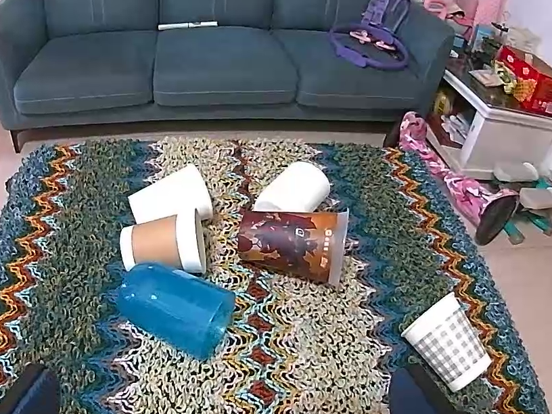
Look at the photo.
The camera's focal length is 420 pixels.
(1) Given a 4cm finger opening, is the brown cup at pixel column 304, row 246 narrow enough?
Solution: no
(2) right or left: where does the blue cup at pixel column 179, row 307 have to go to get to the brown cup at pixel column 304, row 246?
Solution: right
